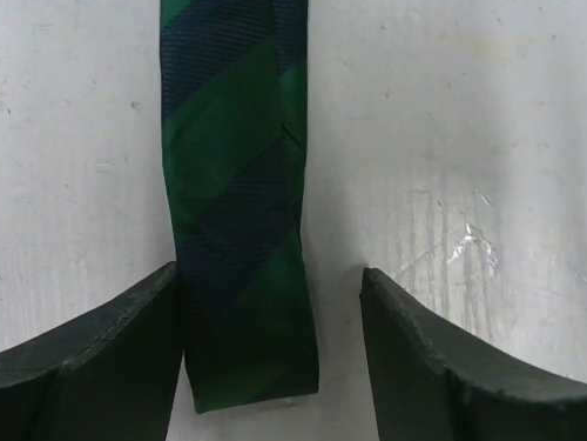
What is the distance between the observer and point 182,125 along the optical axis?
0.14 meters

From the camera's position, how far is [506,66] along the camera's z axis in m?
0.15

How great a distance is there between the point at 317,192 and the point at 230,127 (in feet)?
0.11

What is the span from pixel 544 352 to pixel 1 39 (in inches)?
7.57

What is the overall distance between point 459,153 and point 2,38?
0.479 feet

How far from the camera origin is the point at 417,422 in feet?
0.27

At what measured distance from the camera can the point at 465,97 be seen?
0.15 metres

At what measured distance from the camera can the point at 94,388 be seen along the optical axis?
0.08 metres

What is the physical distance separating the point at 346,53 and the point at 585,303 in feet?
0.34

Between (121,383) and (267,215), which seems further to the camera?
(267,215)

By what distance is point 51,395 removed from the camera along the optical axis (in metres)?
0.07

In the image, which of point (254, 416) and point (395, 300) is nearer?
point (395, 300)

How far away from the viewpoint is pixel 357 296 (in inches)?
6.02

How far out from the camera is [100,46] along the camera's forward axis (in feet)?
0.51

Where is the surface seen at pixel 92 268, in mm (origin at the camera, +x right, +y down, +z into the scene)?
(-62, 15, 155)

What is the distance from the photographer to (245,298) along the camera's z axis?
135mm

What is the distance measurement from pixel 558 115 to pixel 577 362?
0.07 meters

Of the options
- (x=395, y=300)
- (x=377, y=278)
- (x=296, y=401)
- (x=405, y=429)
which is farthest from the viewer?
(x=296, y=401)

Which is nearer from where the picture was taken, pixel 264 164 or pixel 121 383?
pixel 121 383

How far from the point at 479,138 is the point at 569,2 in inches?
1.96

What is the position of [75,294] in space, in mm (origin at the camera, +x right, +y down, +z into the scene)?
(-67, 23, 155)

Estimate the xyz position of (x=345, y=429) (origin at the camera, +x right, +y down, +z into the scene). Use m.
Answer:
(0.016, 0.063, 0.152)

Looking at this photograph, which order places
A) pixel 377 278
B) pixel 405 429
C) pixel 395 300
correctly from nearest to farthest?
1. pixel 405 429
2. pixel 395 300
3. pixel 377 278
